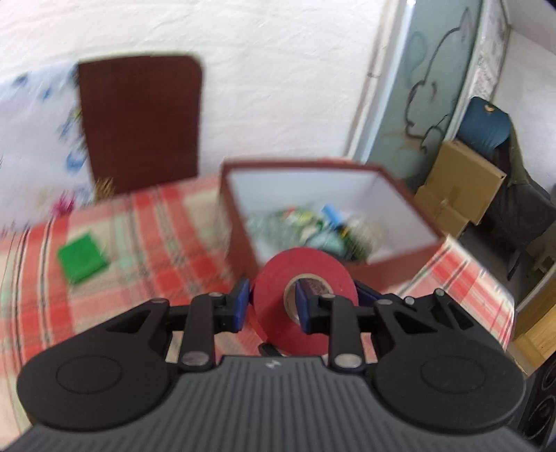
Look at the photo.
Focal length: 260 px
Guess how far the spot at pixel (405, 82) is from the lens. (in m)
It's 0.661 m away.
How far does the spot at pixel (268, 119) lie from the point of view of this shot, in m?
About 0.512 m from the camera.
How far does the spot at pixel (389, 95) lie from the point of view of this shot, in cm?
The depth is 62.5 cm.
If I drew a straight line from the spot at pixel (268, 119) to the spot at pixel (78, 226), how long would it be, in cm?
Approximately 41.2 cm.
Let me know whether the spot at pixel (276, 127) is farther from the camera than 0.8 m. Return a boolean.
False
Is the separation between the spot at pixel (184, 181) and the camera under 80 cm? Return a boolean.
True
